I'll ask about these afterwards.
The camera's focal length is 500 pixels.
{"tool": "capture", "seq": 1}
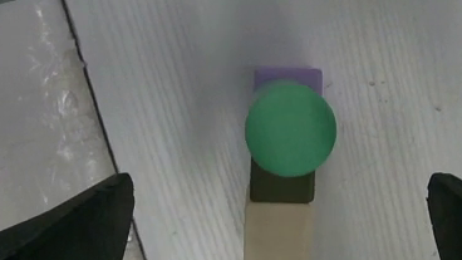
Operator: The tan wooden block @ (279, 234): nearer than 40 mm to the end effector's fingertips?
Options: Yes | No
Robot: No
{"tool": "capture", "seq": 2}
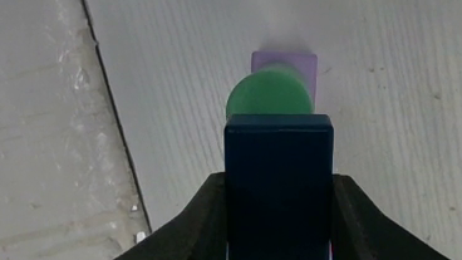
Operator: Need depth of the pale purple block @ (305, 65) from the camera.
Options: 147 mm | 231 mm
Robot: 231 mm
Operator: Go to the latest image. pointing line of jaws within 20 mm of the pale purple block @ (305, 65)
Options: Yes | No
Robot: No
